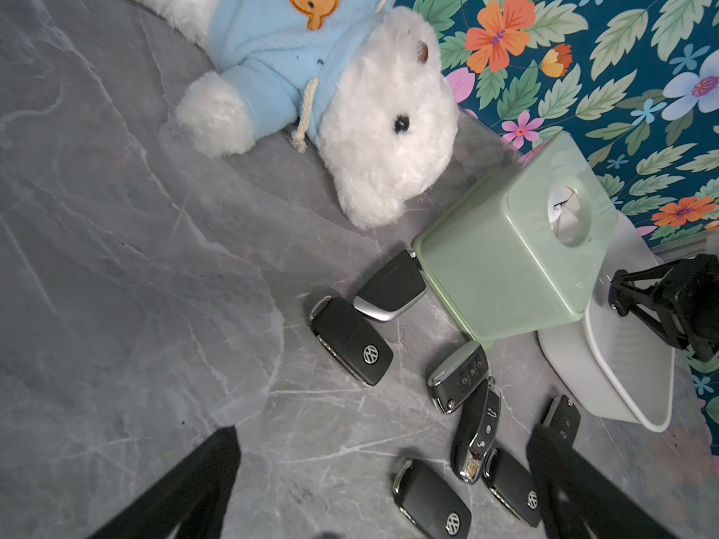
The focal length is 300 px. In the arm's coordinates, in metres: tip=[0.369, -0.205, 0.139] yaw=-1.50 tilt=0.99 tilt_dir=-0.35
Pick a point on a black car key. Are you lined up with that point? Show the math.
Black car key: at (348, 335)
Spot straight below the gripper: (287, 426)
Gap right in the picture ~ 0.031 m
Gap up in the picture ~ 0.054 m
Picture right, in the arm's axes = (cos(yaw), sin(yaw)) = (cos(-1.50), sin(-1.50)) = (0.071, -0.997)
Picture up, in the arm's axes = (-sin(yaw), cos(yaw)) = (0.997, 0.071)
Move = gap right * picture right + gap up * picture up = 0.031 * (0.071, -0.997) + 0.054 * (0.997, 0.071) = (0.056, -0.027) m
New position = tip + move = (0.369, -0.205) + (0.056, -0.027) = (0.425, -0.232) m
Distance to move = sqrt(0.056**2 + (-0.027)**2) = 0.062 m
Lined up (within 0.02 m)? 0.062 >= 0.02, so no
